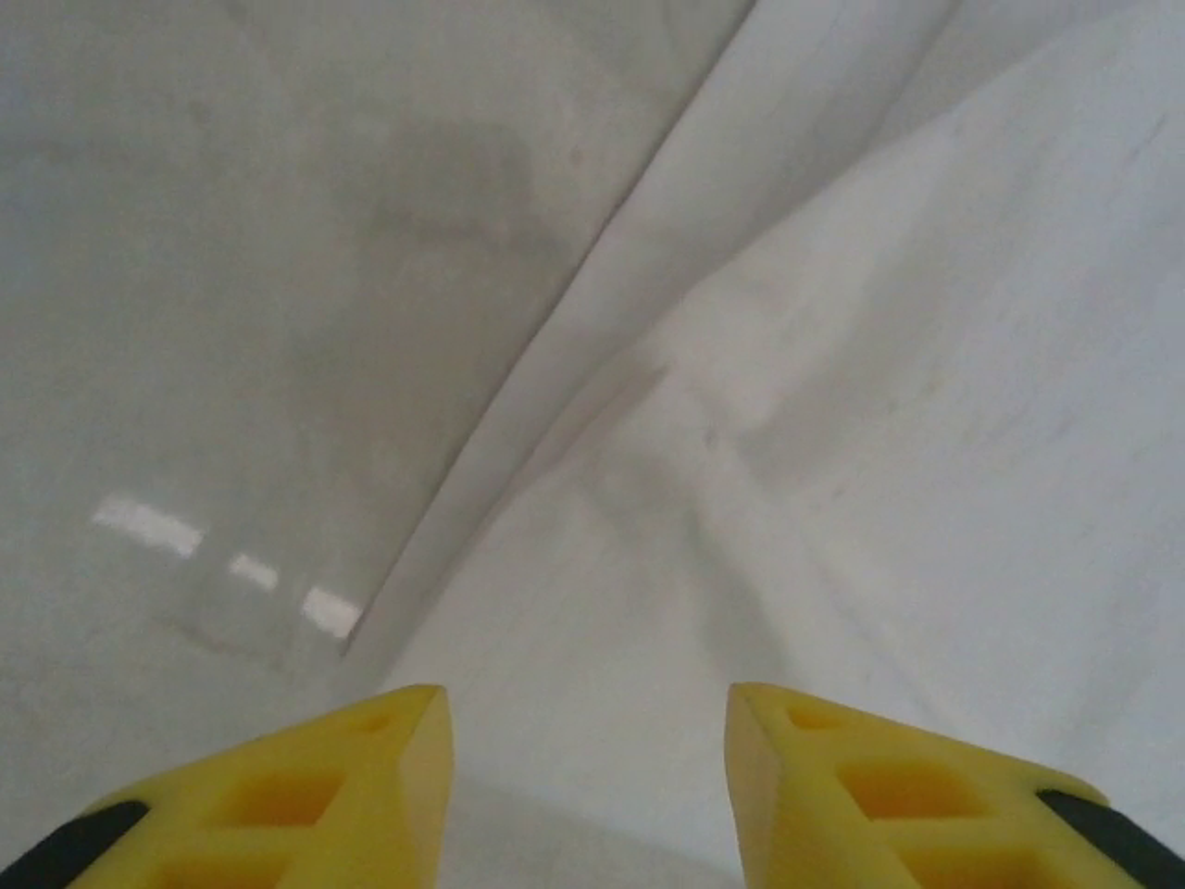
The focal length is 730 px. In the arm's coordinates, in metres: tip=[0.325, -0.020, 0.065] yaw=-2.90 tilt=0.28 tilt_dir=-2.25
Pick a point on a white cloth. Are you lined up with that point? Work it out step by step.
White cloth: at (891, 371)
Going straight down, the gripper lands at: (530, 566)
Error right in the picture ≈ 0.070 m
Error up in the picture ≈ 0.034 m
Picture right, in the arm's axes = (cos(yaw), sin(yaw)) = (cos(-2.90), sin(-2.90)) = (-0.971, -0.239)
Picture up, in the arm's axes = (-sin(yaw), cos(yaw)) = (0.239, -0.971)
Move = error right × picture right + error up × picture up = 0.070 × (-0.971, -0.239) + 0.034 × (0.239, -0.971) = (-0.060, -0.050) m
New position = tip + move = (0.325, -0.020) + (-0.060, -0.050) = (0.265, -0.070) m
Distance to move = √((-0.060)² + (-0.050)²) = 0.078 m
Lined up (within 0.02 m)? 0.078 ≥ 0.02, so no
